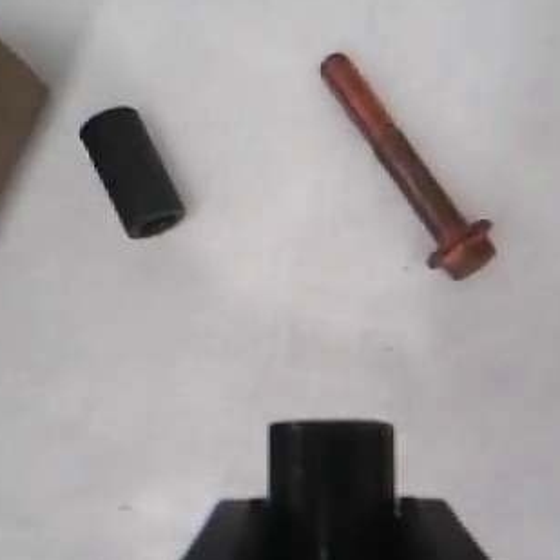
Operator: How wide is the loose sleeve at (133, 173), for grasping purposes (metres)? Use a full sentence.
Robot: The width of the loose sleeve at (133, 173) is 0.019 m.
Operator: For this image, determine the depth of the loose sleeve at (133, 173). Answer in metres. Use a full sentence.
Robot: Seen from the camera, the loose sleeve at (133, 173) lies at a depth of 0.262 m.
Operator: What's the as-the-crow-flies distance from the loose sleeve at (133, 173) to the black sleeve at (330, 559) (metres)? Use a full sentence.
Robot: In the real scene, the loose sleeve at (133, 173) and the black sleeve at (330, 559) are separated by 0.180 m, point to point.
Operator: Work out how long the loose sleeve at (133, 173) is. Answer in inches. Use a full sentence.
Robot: From one end to the other, the loose sleeve at (133, 173) is roughly 1.5 in.
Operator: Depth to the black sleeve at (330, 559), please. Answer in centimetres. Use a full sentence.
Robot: The distance from the camera to the black sleeve at (330, 559) is 10.7 cm.
